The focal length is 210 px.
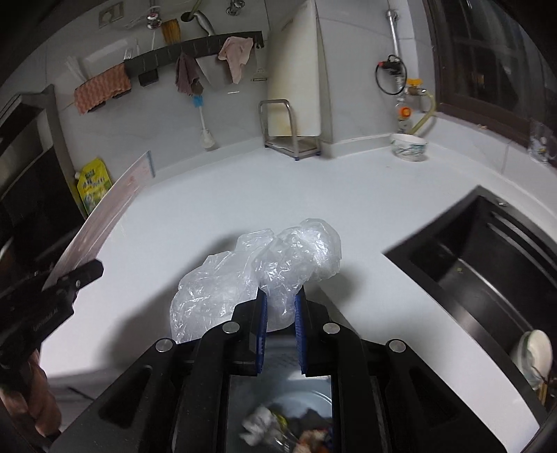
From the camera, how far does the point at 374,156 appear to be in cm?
53.6

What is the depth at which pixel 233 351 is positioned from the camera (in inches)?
2.66

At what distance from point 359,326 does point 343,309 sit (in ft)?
0.082

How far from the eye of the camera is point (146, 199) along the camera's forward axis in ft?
1.699

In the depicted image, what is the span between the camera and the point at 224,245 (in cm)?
30.8

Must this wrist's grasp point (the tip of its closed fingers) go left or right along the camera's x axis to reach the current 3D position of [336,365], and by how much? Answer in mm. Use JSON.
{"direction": "right", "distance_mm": 17}

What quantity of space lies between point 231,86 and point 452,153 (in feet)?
2.357

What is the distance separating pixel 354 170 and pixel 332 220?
0.215 metres

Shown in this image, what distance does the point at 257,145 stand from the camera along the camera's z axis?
0.698 m

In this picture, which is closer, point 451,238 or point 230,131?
point 451,238

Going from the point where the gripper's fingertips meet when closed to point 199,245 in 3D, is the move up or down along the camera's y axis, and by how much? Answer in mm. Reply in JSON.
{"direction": "up", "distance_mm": 24}

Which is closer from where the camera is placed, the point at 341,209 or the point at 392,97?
the point at 341,209

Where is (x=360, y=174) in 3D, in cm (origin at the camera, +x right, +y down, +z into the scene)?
(18.2, -14.3, 44.5)

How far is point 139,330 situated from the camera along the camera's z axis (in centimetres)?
20.1

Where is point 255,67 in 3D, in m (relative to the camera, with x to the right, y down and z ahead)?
(-0.075, -0.522, 0.503)

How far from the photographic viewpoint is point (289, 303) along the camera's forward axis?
0.117 m

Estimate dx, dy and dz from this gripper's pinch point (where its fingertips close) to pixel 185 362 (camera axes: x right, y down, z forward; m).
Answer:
(-0.035, 0.008, -0.067)

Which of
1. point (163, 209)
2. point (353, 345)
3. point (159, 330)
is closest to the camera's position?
point (353, 345)

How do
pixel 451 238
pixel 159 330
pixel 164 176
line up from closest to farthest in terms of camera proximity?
pixel 159 330
pixel 451 238
pixel 164 176

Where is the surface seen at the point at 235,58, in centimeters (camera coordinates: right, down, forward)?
(-12.5, -51.0, 44.2)

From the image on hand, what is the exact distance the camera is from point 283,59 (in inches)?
17.31

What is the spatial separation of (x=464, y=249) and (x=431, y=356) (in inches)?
7.23

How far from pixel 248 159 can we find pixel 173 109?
0.979 feet

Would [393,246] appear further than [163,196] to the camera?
No

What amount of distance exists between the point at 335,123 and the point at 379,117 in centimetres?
18.5

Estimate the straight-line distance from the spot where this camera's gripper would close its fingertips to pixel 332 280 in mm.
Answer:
120

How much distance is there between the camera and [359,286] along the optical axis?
0.724ft
